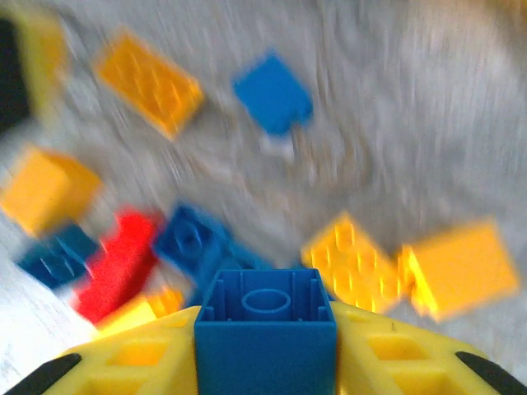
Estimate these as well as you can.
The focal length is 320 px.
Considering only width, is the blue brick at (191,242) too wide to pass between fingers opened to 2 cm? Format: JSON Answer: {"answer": true}
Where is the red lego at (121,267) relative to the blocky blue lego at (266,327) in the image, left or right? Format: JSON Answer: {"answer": "left"}
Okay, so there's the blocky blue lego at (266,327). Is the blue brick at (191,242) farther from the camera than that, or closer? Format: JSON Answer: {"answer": "farther"}
